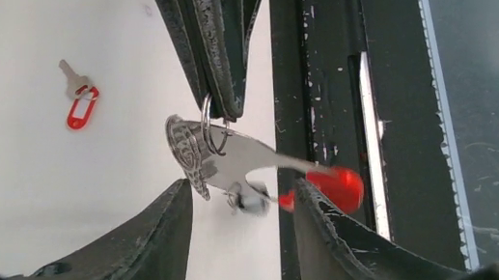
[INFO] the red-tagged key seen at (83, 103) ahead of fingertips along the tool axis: 8.5 inches
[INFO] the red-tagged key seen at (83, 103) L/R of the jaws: left
